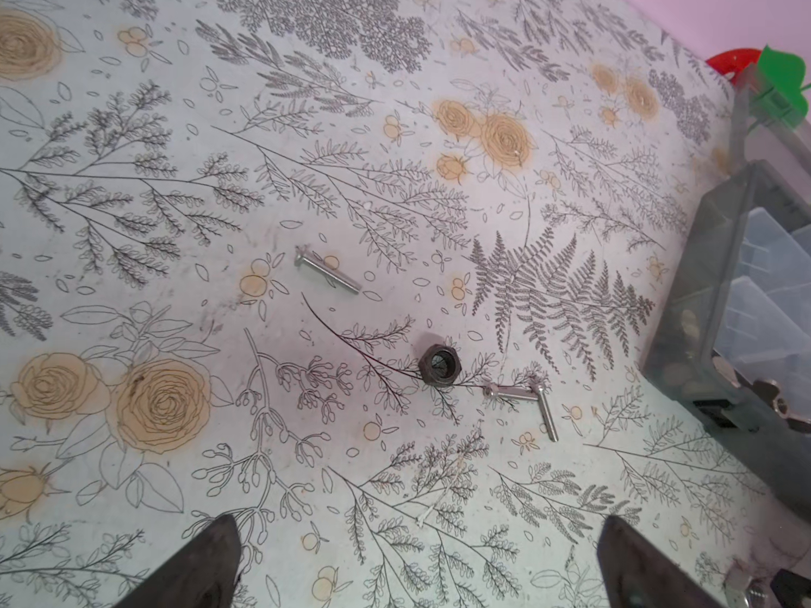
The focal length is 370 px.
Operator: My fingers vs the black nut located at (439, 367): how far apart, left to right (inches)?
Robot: right: 0.3 inches
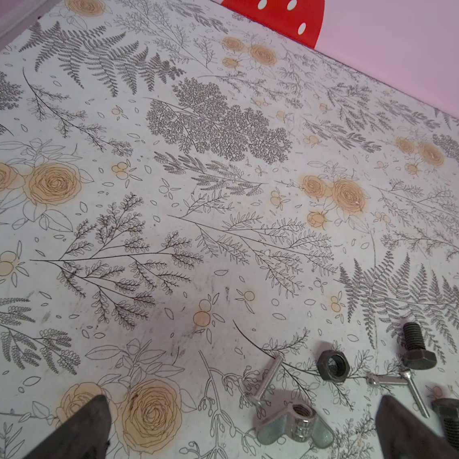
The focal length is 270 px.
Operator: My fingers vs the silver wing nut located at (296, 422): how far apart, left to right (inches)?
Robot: right: 1.3 inches
